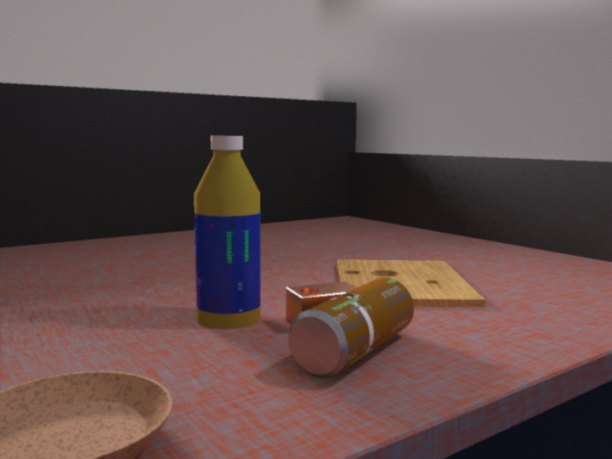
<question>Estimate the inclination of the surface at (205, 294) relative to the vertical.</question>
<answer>Roughly 0°</answer>
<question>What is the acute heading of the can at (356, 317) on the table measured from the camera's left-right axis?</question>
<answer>Roughly 57°</answer>
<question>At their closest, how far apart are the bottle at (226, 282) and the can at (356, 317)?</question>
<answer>Roughly 91 mm</answer>
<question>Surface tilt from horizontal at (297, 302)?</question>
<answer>Roughly 90°</answer>
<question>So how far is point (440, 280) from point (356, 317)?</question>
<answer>Roughly 293 mm</answer>
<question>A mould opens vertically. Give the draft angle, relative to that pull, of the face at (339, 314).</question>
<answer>Roughly 60°</answer>
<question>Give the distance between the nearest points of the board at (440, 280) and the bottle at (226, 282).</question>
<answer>Roughly 97 mm</answer>
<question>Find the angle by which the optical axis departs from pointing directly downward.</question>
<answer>Roughly 81°</answer>
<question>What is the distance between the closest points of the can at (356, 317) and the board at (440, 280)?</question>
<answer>Roughly 73 mm</answer>
